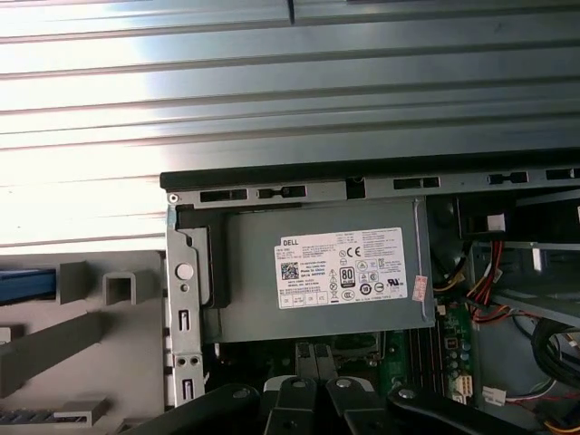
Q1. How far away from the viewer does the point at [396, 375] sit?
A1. approximately 351 millimeters

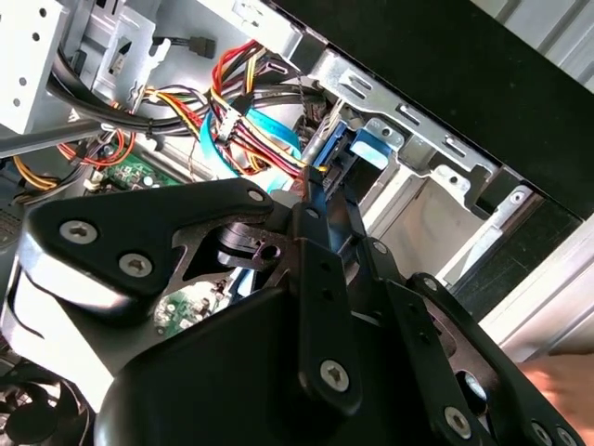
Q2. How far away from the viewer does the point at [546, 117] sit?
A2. approximately 131 millimeters

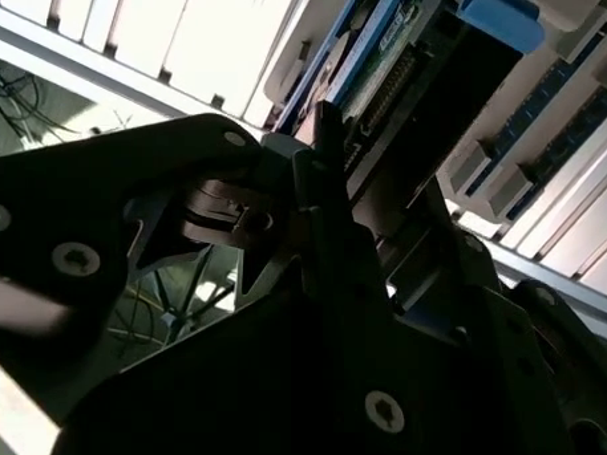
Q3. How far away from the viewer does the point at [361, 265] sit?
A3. approximately 91 millimeters

